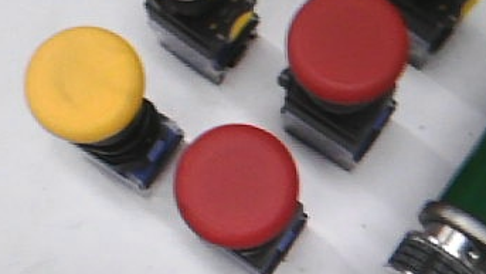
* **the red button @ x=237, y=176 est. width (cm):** 4
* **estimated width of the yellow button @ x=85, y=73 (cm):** 4
